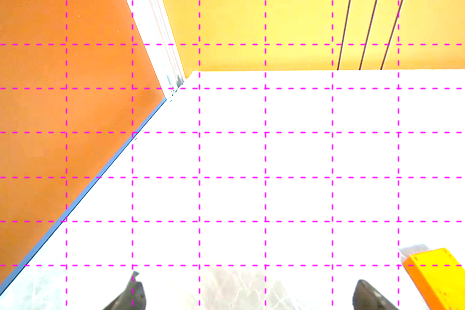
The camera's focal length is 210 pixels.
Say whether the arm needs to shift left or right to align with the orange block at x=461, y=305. right
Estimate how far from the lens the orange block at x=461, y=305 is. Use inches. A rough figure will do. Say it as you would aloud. five inches
